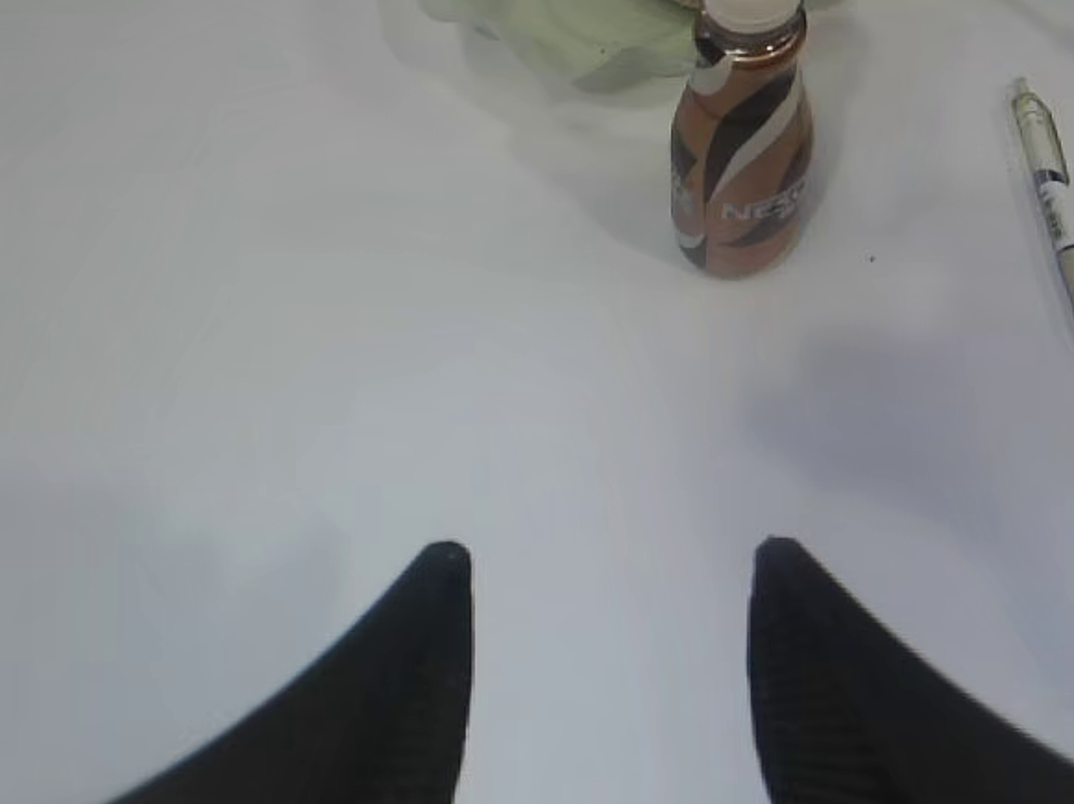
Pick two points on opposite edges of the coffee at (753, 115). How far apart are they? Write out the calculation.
Physical size ≈ 5.0 cm
Edge pixels: (673, 115), (810, 115)
Size in pixels = 810 − 673 = 137 px
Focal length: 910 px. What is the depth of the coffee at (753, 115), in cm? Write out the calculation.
Depth = focal length × physical size / size in pixels = 910 × 5.0 / 137 = 33.2 cm
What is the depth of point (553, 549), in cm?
38.5
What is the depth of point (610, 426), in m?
0.402
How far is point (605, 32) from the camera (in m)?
0.481
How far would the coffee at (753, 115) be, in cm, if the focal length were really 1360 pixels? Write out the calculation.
Depth = focal length × physical size / size in pixels = 1360 × 5.0 / 137 = 49.6 cm
